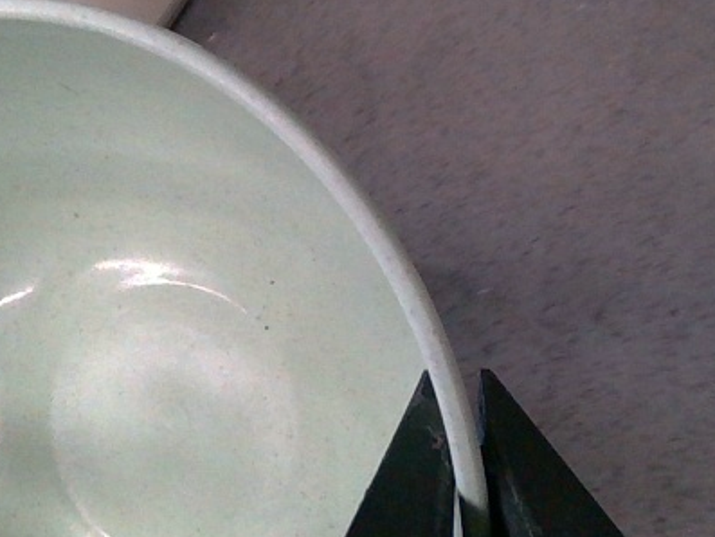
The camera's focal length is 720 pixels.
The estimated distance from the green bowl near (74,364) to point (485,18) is 0.268 m.
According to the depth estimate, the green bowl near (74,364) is 0.149 m from the camera.
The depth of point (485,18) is 0.342 m.
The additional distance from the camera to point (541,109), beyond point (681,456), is 0.066 m.
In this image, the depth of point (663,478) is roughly 0.250 m.
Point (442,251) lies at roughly 0.296 m from the camera.
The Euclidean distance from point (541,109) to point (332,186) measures 0.261 m.
